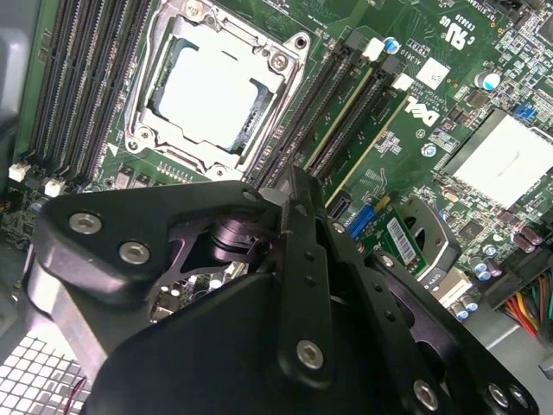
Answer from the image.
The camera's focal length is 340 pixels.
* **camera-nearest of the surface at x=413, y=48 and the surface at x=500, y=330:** the surface at x=413, y=48
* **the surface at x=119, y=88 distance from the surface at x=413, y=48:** 153 mm
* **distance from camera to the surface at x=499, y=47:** 168 mm
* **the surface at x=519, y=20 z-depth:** 160 mm
